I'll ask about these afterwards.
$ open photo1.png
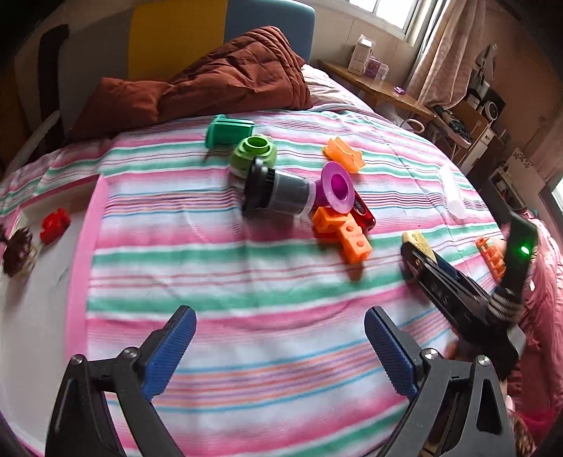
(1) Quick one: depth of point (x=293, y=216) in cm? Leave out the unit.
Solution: 23.1
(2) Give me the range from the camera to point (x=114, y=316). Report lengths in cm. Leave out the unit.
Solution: 13.3
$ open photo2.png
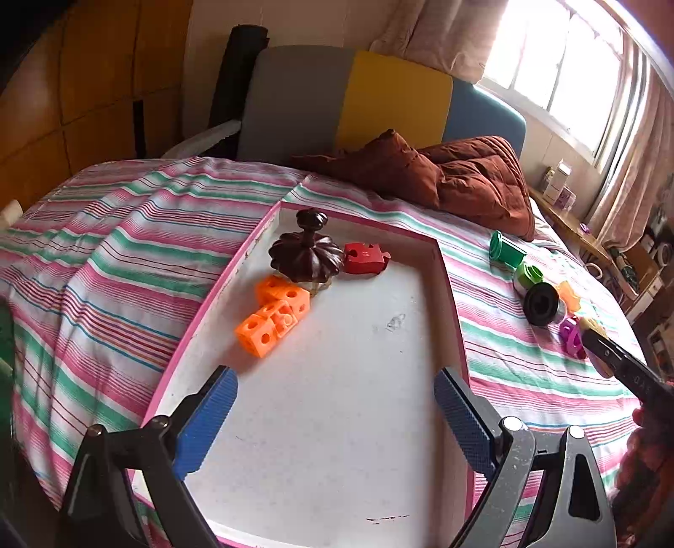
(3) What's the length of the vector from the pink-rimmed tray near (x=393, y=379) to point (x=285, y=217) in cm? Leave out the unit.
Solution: 21.1
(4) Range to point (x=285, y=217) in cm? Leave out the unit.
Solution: 28.7
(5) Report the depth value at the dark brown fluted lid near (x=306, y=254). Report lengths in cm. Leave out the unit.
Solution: 20.6
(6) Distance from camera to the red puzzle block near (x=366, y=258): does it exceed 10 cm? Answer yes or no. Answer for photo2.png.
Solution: yes
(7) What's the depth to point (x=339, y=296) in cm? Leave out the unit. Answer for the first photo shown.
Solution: 18.7
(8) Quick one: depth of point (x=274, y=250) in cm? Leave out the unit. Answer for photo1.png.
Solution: 20.2
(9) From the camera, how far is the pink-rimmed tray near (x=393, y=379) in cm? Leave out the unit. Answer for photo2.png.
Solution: 18.2
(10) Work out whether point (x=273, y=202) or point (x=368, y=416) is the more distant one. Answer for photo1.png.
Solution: point (x=273, y=202)
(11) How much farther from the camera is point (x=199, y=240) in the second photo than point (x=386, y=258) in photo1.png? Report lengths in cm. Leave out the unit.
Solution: 3.7
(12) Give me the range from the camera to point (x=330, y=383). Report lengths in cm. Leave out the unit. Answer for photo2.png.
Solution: 17.2
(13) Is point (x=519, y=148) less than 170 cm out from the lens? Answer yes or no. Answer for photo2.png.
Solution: yes
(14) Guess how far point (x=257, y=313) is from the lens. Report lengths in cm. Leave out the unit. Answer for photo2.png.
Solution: 17.8
